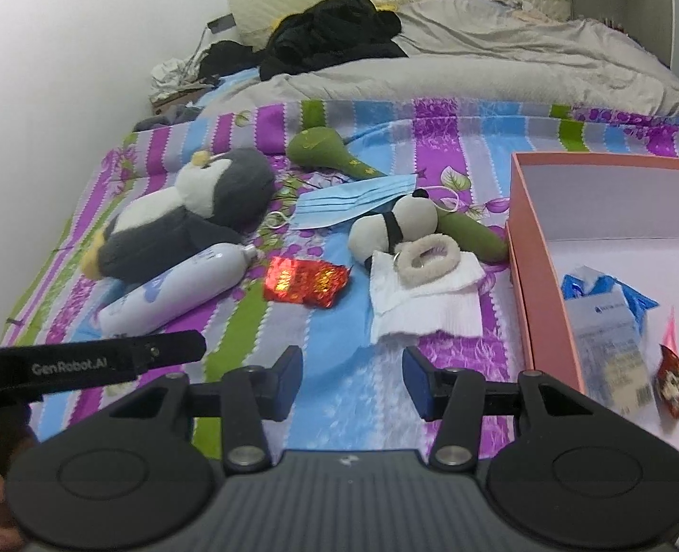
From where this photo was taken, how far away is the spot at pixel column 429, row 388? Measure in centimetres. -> 10.3 cm
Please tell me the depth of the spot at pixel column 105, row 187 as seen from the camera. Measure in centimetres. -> 81.0 cm
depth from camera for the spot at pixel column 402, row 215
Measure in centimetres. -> 38.1 cm
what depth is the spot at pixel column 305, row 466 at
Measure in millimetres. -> 59 mm
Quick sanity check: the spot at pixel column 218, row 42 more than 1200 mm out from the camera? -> Yep
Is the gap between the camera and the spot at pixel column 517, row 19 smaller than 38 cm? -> Nope
